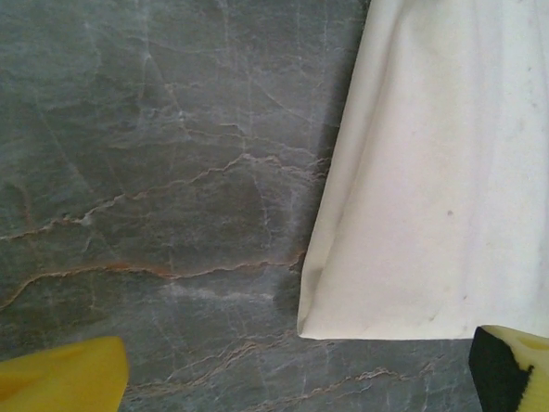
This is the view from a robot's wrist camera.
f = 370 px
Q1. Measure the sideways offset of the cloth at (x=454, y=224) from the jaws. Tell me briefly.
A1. 60 millimeters to the right, approximately.

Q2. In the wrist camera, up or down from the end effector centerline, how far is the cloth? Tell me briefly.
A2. 7 millimeters up relative to the gripper axis.

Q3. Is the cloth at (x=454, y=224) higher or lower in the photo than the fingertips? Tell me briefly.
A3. The cloth at (x=454, y=224) is higher in the photo.

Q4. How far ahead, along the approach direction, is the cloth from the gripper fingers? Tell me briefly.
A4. 54 millimeters from the fingertips.

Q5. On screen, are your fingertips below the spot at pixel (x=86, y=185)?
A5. Yes.

